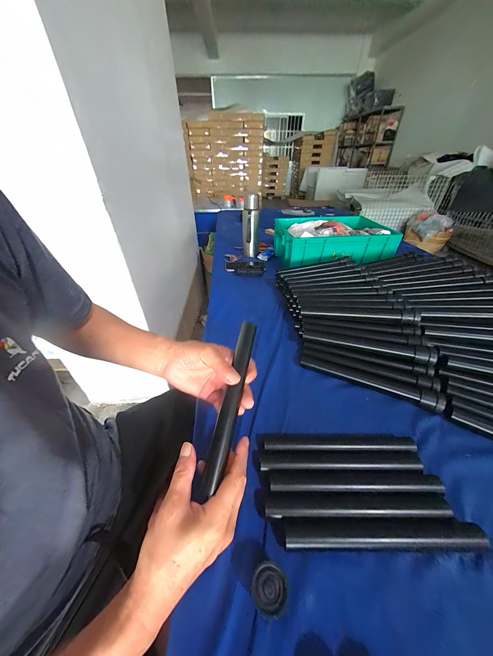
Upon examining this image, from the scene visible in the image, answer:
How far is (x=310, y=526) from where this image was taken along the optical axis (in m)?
0.252

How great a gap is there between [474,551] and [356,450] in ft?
0.454

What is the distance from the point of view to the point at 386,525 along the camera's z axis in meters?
0.252

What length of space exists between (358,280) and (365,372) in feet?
0.981

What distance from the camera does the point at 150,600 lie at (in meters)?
0.187

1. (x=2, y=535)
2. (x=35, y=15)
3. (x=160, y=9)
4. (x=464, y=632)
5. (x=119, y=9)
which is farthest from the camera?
(x=160, y=9)

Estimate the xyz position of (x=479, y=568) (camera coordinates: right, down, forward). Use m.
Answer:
(0.249, 0.257, 0.236)

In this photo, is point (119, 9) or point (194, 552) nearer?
point (194, 552)

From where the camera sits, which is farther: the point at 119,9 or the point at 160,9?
the point at 160,9

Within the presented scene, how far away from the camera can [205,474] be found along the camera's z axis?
268 mm

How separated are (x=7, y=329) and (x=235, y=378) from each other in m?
0.222

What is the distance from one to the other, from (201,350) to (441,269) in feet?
2.299

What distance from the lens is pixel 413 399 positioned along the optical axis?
0.392 m

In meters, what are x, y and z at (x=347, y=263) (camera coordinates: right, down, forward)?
(0.322, -0.205, 0.705)

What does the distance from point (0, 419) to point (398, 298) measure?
0.676 meters

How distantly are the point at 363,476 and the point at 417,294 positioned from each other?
462mm

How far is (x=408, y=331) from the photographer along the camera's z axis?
47.7 cm

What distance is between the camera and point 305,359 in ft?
1.533

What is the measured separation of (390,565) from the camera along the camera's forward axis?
0.791ft

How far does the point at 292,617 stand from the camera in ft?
0.694

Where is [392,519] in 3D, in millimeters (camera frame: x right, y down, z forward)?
(170, 223, 257)

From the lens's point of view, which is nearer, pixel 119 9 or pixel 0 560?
pixel 0 560

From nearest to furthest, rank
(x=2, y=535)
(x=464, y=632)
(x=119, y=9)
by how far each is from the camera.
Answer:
(x=2, y=535)
(x=464, y=632)
(x=119, y=9)
